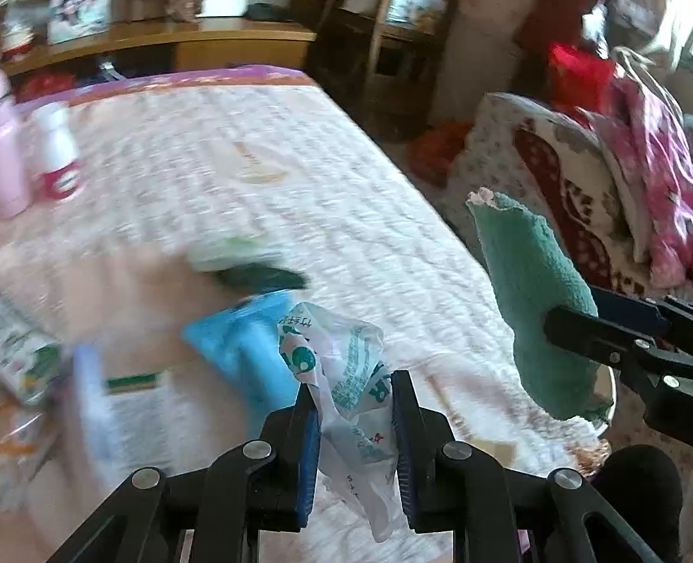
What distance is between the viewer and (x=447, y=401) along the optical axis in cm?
27.4

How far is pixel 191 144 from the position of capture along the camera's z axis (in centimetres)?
42.8

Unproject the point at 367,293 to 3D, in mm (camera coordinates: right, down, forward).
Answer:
(19, 10, 330)

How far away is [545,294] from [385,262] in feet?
0.721

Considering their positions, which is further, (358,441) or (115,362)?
(115,362)

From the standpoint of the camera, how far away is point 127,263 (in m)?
0.286

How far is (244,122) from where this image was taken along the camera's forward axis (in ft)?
1.624

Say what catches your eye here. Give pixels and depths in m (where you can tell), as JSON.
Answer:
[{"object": "cloth", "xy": [532, 287], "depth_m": 0.155}, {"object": "pink quilted table", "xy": [241, 155], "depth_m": 0.432}, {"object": "milk carton", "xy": [8, 343]}]

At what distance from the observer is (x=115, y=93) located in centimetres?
49.8

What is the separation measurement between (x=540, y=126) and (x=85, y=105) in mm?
970

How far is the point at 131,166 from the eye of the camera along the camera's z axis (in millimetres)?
375

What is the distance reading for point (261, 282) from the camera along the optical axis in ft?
0.876

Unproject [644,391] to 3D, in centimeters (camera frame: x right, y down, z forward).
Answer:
(10.8, 3.9, 9.6)

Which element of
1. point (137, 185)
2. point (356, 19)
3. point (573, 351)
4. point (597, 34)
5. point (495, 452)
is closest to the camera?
point (573, 351)

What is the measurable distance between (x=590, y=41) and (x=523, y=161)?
2.392 ft

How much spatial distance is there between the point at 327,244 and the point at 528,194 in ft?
2.293

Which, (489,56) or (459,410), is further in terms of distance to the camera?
(489,56)

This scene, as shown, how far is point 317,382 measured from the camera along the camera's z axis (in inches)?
4.01
